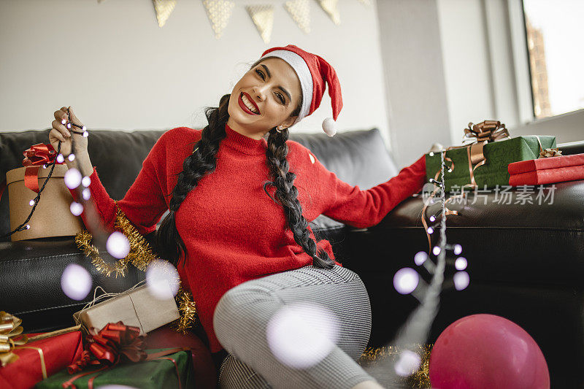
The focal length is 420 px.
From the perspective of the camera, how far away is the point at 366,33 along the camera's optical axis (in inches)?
94.0

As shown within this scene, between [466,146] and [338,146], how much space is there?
0.66m

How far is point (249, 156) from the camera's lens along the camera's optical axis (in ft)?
3.91

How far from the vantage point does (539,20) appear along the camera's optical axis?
2.29 m

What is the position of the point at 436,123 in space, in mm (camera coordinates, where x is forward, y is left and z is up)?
(2463, -855, 420)

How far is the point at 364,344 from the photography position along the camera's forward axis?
3.23 ft

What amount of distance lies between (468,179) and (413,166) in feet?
0.60

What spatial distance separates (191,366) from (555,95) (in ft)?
7.60

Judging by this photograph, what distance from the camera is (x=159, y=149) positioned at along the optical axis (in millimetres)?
1189

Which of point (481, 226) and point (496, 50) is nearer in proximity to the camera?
point (481, 226)

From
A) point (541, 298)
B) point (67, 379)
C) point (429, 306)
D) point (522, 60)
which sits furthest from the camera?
point (522, 60)

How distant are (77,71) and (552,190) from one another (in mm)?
1797

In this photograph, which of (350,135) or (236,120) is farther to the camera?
(350,135)

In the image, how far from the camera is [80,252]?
1035 mm

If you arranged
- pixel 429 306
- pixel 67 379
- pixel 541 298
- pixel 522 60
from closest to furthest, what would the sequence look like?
pixel 67 379, pixel 541 298, pixel 429 306, pixel 522 60

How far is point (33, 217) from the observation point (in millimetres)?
1063

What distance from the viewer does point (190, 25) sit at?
77.4 inches

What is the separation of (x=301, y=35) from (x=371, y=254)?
4.52 feet

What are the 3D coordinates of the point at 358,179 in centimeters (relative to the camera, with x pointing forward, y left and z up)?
(180, -29, 7)

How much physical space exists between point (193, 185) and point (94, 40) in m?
1.13

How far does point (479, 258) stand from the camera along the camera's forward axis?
1.10 m

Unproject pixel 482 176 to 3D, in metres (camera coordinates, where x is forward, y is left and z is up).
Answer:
(1.29, -0.59, 0.05)

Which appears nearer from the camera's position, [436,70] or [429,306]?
[429,306]
